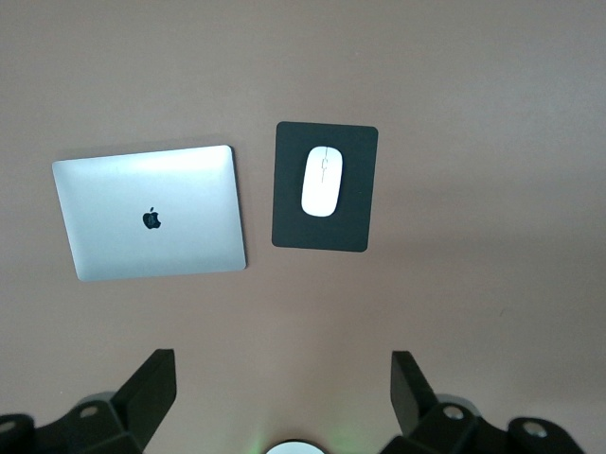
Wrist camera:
### How long do you think the white mouse at [325, 160] is (inches)?
4.4 inches

### Does the white mouse at [325, 160] fit in 1.5 inches of space side to side? Yes or no?
No

